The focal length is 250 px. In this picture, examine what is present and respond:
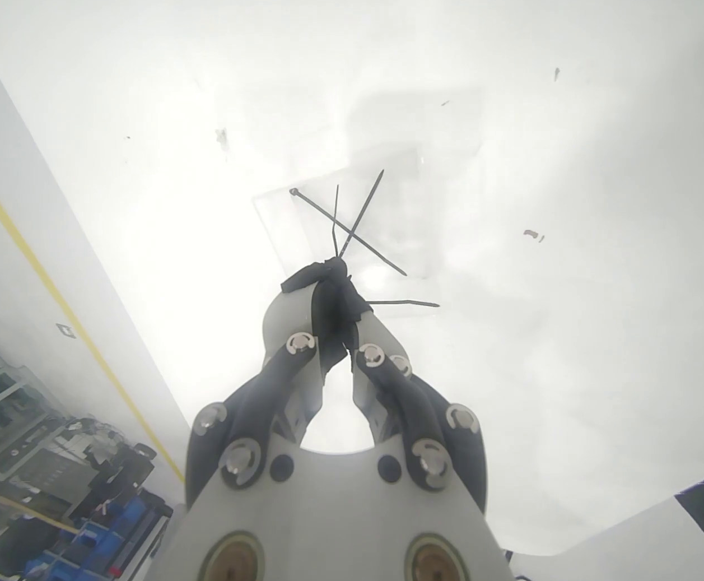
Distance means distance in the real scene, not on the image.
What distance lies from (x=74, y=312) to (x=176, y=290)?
2.179 meters

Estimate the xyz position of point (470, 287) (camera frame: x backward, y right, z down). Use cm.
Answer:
(-18.5, 8.4, -0.2)

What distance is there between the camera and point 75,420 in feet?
9.056

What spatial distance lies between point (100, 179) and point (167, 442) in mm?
3272

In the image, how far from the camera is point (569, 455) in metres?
0.252

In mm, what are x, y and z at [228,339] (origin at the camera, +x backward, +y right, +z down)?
(-282, -144, 57)

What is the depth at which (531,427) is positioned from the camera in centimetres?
24.5

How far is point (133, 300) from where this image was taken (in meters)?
0.281

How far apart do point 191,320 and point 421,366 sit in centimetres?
25.6

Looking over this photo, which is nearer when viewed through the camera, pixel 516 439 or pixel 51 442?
pixel 516 439

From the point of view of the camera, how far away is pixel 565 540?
33.5cm

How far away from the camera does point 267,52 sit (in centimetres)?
13.8

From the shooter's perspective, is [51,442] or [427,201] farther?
[51,442]

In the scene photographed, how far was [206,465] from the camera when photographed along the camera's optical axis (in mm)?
62

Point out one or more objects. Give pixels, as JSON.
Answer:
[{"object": "clear tray", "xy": [273, 222]}, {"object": "black zip tie", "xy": [358, 219]}]

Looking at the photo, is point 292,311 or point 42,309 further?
point 42,309

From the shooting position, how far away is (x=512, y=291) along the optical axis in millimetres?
180

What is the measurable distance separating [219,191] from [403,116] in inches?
5.56
